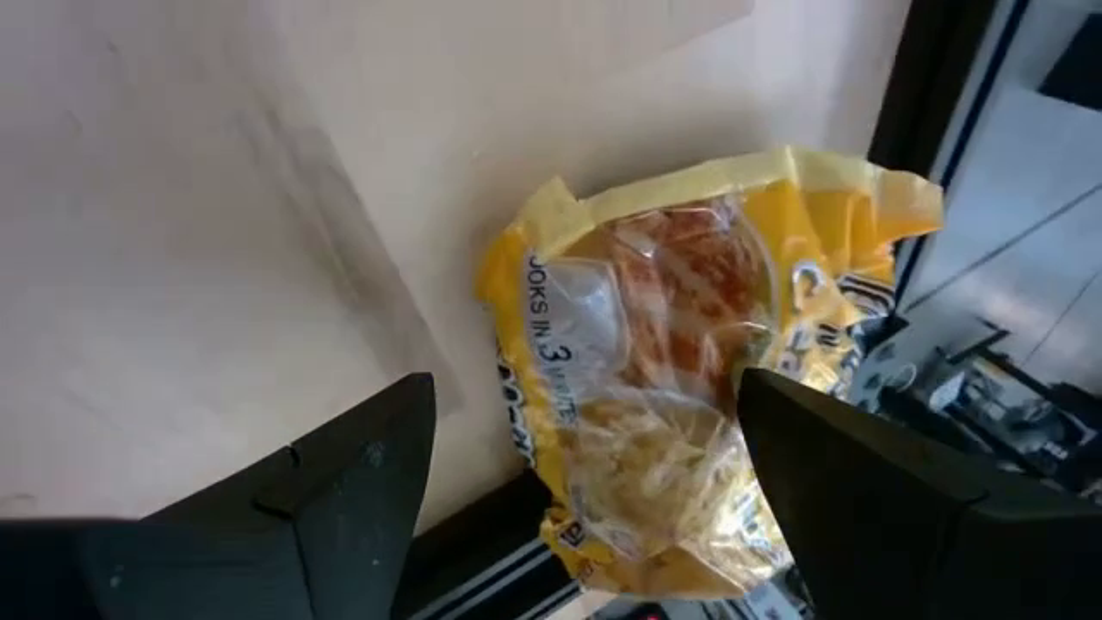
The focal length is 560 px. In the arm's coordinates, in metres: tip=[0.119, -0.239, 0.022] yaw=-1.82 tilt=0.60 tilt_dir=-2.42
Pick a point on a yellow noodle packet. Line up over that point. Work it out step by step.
Yellow noodle packet: pixel (691, 396)
Where the gripper would land: (601, 400)
Gap right in the picture ~ 0.017 m
Gap up in the picture ~ -0.001 m
Picture right, in the arm's axes = (cos(yaw), sin(yaw)) = (cos(-1.82), sin(-1.82)) = (-0.247, -0.969)
Picture up, in the arm's axes = (-sin(yaw), cos(yaw)) = (0.969, -0.247)
Move = gap right * picture right + gap up * picture up = 0.017 * (-0.247, -0.969) + (-0.001) * (0.969, -0.247) = (-0.005, -0.016) m
New position = tip + move = (0.119, -0.239) + (-0.005, -0.016) = (0.114, -0.255) m
Length of the move = sqrt((-0.005)**2 + (-0.016)**2) = 0.017 m
Lined up before moving (within 0.02 m)? 0.017 < 0.02, so yes
